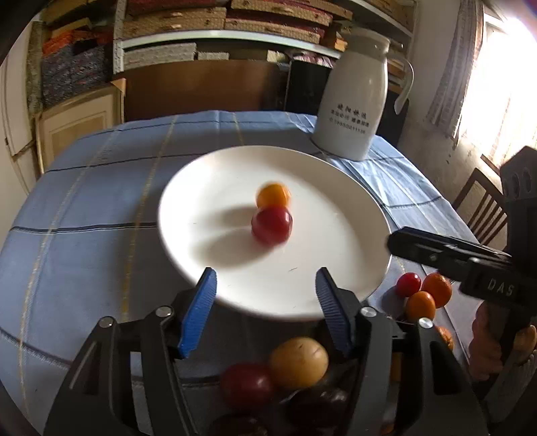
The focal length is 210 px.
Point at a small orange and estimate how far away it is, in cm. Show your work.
Position in the image: (274, 195)
Endpoints: (256, 196), (289, 194)
Size in the image = √((289 - 256)² + (196 - 194)²) = 33 px
True size ≈ 3.6 cm
Distance from the camera = focal length × true size / size in the image = 210 × 3.6 / 33 = 22.9 cm
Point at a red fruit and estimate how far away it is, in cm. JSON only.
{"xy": [248, 386], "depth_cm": 9.5}
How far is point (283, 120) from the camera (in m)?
0.52
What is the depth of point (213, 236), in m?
0.20
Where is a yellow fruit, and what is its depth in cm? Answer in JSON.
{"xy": [299, 362], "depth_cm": 11.1}
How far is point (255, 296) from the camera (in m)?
0.15
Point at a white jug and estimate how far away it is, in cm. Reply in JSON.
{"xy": [352, 101], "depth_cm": 32.7}
